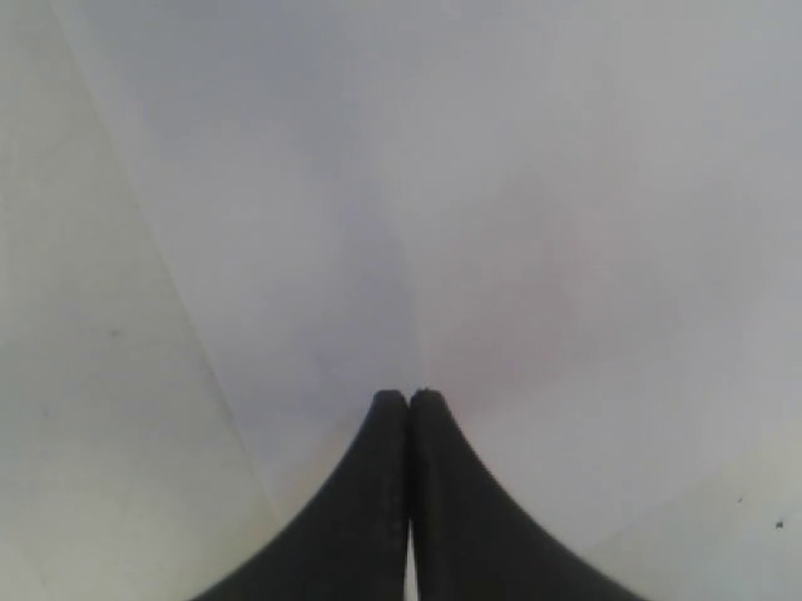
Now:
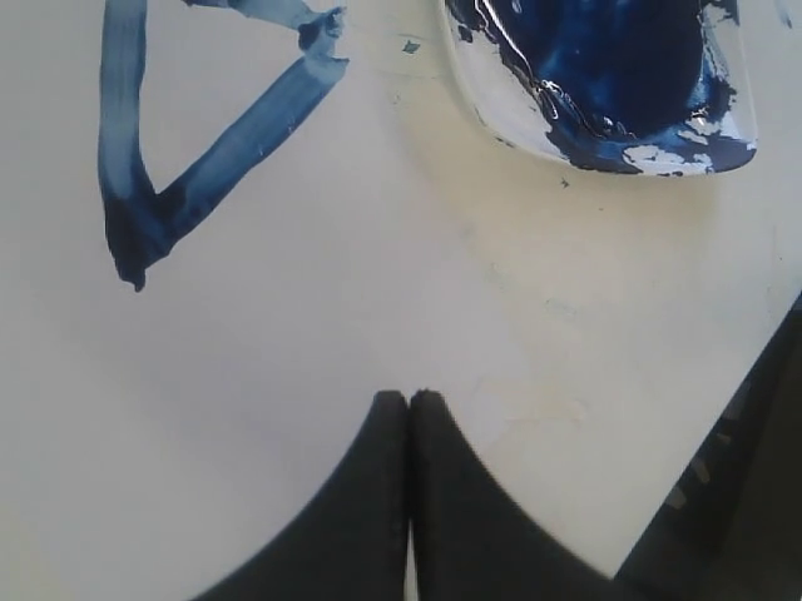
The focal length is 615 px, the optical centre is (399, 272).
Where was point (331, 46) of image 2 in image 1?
out of view
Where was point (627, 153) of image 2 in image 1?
out of view
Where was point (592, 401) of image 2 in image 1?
out of view
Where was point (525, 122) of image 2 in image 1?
out of view
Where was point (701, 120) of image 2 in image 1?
out of view
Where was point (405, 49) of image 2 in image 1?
out of view
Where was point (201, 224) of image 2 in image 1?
out of view
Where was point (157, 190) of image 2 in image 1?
out of view
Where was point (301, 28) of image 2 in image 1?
out of view
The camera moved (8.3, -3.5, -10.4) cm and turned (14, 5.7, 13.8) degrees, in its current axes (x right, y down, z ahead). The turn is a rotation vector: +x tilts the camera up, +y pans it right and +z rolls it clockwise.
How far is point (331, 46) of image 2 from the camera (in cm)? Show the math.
Match in image 1: out of view, so can't triangulate
Depth ≈ 26.8 cm
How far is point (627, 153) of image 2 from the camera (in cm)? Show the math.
Match in image 1: out of view, so can't triangulate
Depth ≈ 34.4 cm
